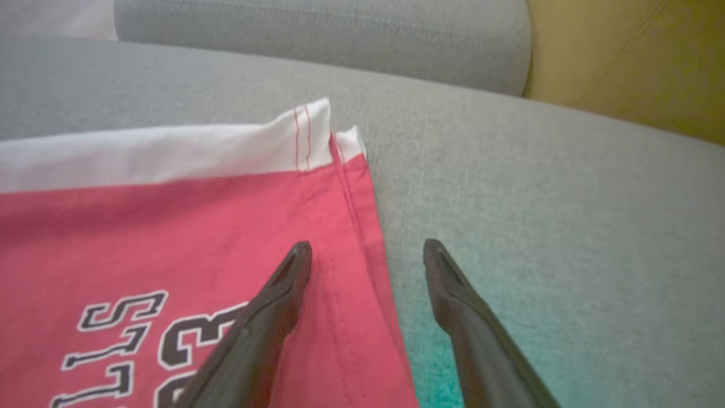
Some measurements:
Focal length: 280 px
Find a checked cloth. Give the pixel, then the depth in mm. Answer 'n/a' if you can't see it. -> n/a
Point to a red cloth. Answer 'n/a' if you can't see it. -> (x=170, y=238)
